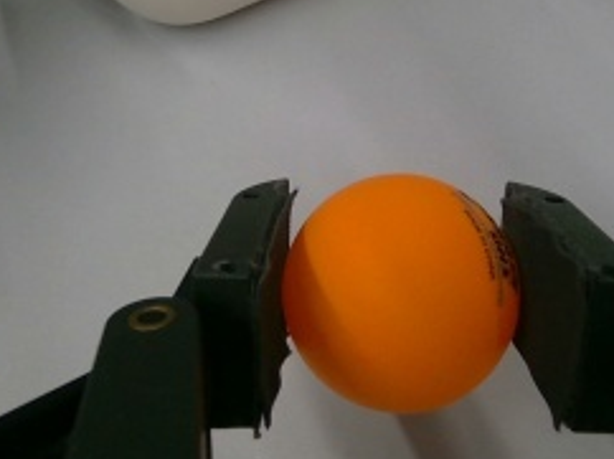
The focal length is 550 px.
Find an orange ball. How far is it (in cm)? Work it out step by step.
Position in the image: (399, 277)
Opposite edges: (317, 210), (483, 377)
Size in the image = √((483 - 317)² + (377 - 210)²) = 235 px
Actual size ≈ 3.1 cm
Distance = focal length · actual size / size in the image = 550 · 3.1 / 235 = 7.3 cm
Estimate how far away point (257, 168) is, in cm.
17.0
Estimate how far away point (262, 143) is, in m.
0.174
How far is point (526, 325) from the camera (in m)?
0.079
